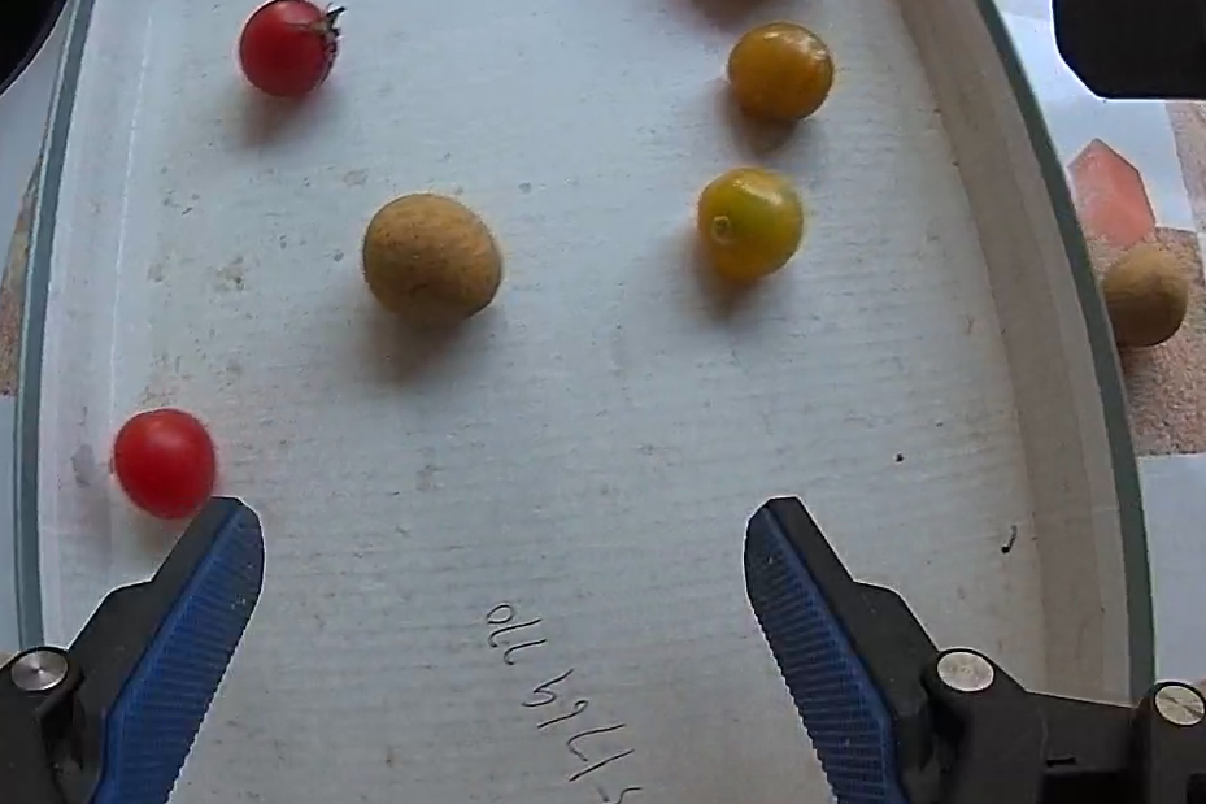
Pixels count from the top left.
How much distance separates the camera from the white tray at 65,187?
15cm

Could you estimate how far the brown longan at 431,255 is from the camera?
14cm

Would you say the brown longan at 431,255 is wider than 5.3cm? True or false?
False

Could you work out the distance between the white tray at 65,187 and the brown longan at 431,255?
8cm

